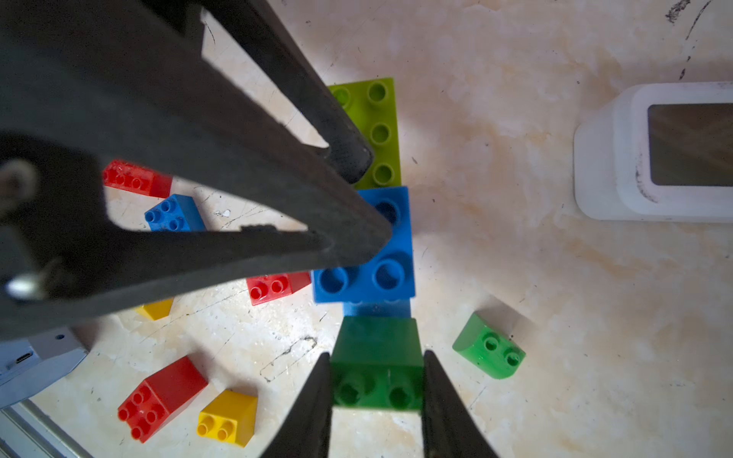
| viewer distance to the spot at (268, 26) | 0.065 meters. |
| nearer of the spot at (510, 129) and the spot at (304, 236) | The spot at (304, 236). |
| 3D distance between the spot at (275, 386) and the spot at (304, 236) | 0.206 meters. |
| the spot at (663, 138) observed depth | 0.150 meters. |
